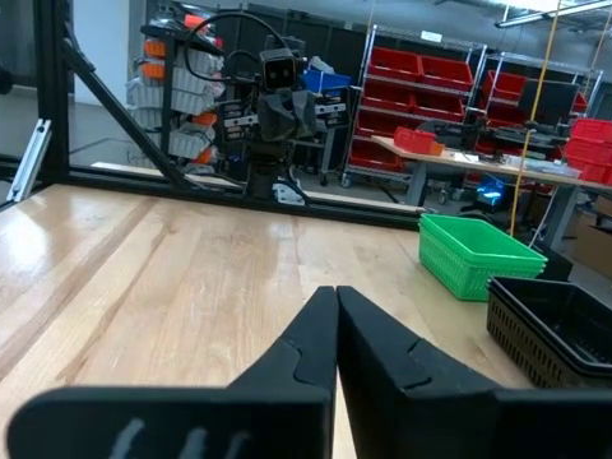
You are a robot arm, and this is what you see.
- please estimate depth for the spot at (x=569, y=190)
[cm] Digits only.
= 309.5
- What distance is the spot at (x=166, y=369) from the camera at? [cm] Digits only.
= 32.7
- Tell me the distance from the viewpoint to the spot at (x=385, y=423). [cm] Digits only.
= 6.6
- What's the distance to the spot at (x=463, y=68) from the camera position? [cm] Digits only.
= 422.5
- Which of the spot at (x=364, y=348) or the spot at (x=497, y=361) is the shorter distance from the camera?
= spot at (x=364, y=348)
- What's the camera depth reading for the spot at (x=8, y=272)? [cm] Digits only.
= 41.7
